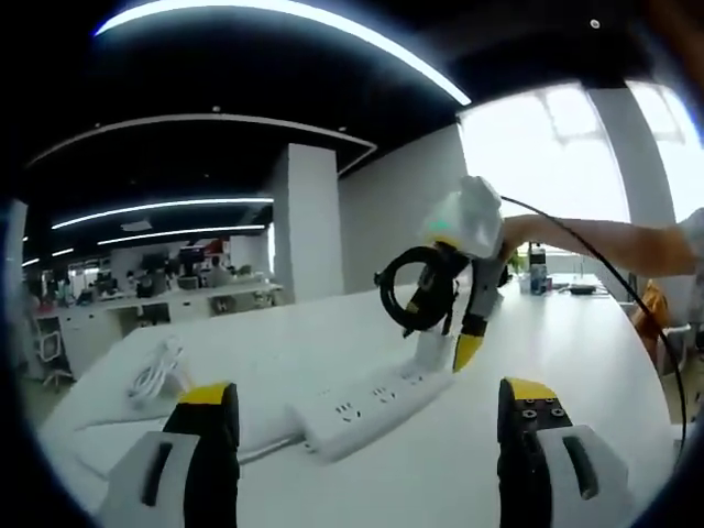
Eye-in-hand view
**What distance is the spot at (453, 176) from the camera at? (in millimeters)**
2387 mm.

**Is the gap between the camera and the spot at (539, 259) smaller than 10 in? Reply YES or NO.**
NO.

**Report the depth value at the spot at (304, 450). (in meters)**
0.168 m.

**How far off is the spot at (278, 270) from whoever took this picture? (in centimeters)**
340.0 cm.

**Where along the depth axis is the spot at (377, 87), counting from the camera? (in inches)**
76.5 in.

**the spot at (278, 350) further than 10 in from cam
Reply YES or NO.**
YES.

